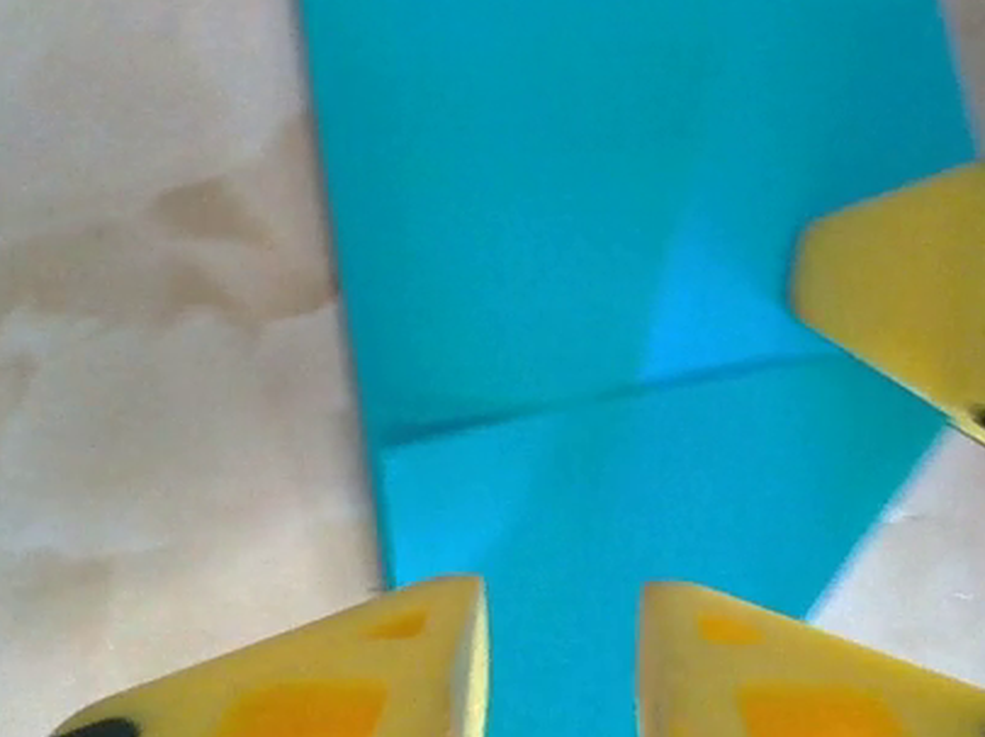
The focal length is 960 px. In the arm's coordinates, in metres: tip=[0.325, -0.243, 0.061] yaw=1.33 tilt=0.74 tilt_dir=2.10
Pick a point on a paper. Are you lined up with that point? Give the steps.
Paper: pixel (597, 52)
Going straight down, the gripper lands at: (379, 534)
Offset right in the image ≈ 0.032 m
Offset up in the image ≈ 0.072 m
Image right, in the arm's axes = (cos(yaw), sin(yaw)) = (cos(1.33), sin(1.33)) = (0.238, 0.971)
Image up, in the arm's axes = (-sin(yaw), cos(yaw)) = (-0.971, 0.238)
Move = offset right × image right + offset up × image up = 0.032 × (0.238, 0.971) + 0.072 × (-0.971, 0.238) = (-0.062, 0.048) m
New position = tip + move = (0.325, -0.243) + (-0.062, 0.048) = (0.263, -0.195) m
Distance to move = √((-0.062)² + 0.048²) = 0.078 m
Lined up (within 0.02 m)? 0.078 ≥ 0.02, so no
